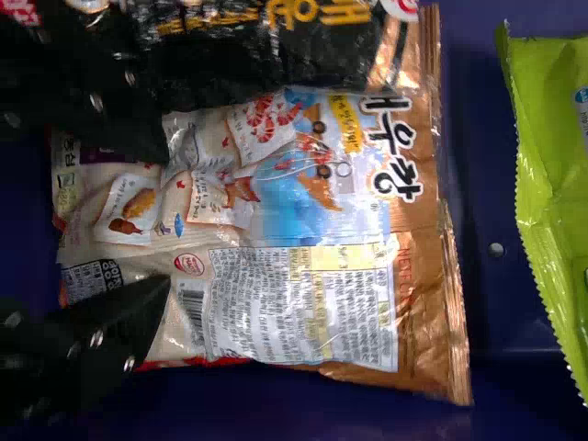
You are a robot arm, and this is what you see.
### Where along the depth axis is pixel column 268, row 354, counting from the camera?
167 millimetres.

### Estimate how far from the lens the brown snack bag at column 321, row 211 is.
158 millimetres.

### What's the camera depth reading for pixel column 73, row 292?
183 millimetres.

### what depth is the lime-green bag at column 561, row 184 at
147 millimetres.

